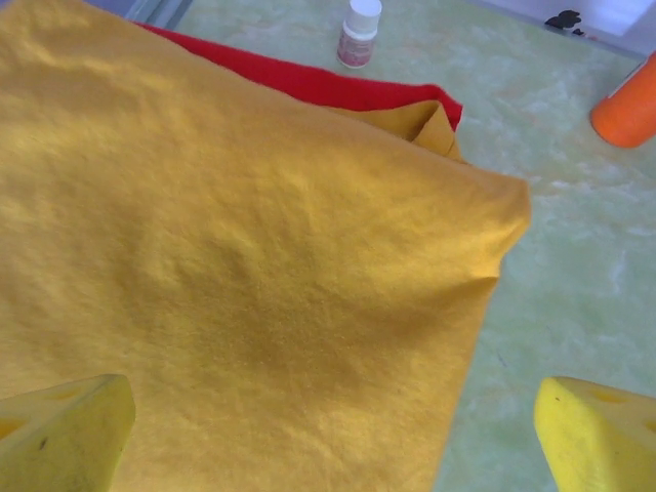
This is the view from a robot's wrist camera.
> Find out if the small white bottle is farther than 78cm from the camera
no
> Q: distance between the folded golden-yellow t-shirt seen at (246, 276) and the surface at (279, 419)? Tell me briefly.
Approximately 5.9cm.
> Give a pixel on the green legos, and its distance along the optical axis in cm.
No green legos in view, so I can't say.
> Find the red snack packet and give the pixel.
I'd need a view that shows the red snack packet, and this one doesn't.
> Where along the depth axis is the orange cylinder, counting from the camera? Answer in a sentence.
The depth is 32.7cm.
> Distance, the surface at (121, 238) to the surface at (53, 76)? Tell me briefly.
roughly 7.4cm
